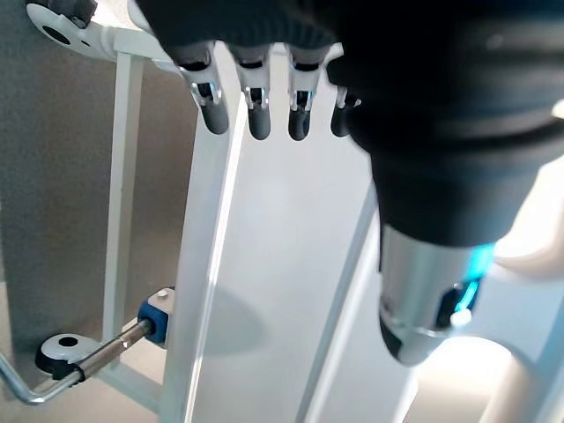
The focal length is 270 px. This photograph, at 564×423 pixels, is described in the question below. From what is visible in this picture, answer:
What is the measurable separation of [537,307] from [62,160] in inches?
26.52

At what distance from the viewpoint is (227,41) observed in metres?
0.076

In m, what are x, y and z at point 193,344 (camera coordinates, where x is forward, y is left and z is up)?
(0.269, 0.092, -0.115)

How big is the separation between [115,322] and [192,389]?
12.74 inches

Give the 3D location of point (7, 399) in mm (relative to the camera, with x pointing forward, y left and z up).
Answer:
(496, 517, -320)

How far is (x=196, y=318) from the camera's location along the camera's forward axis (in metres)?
0.264

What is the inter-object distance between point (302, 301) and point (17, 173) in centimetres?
51.9

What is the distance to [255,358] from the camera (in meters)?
0.244

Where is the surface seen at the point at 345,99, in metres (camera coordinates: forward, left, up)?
(0.159, -0.033, 0.073)

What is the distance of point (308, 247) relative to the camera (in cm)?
21.4

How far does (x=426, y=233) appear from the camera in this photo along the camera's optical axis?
2.41 inches

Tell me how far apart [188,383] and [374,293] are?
208 mm

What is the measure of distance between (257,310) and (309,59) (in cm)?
18.9

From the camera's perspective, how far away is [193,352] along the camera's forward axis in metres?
0.269

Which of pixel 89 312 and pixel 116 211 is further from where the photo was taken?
pixel 89 312

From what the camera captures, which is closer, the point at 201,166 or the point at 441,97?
the point at 441,97

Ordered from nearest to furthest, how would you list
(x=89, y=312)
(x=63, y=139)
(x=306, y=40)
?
(x=306, y=40) → (x=63, y=139) → (x=89, y=312)

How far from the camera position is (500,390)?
0.662ft

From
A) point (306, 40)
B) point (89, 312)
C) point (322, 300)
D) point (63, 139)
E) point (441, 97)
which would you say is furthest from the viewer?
point (89, 312)

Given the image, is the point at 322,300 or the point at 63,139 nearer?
the point at 322,300

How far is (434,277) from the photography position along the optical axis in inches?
2.61

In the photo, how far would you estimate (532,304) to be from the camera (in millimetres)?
181

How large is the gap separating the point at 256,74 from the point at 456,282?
0.425 feet
